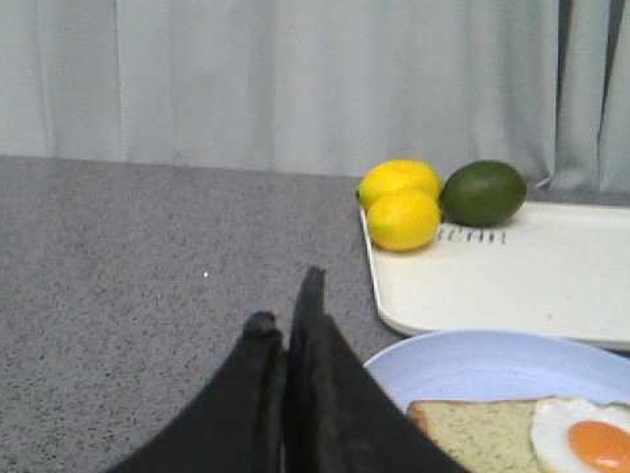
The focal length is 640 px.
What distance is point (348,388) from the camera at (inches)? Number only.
3.6
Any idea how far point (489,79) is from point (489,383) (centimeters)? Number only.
44.3
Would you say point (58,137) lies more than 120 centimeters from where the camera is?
No.
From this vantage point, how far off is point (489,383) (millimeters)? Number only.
415
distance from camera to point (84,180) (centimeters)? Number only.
71.6
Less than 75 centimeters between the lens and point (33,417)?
Yes.
